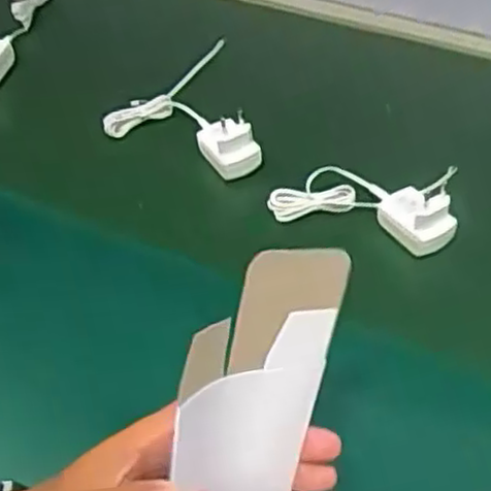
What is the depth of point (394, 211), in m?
0.600
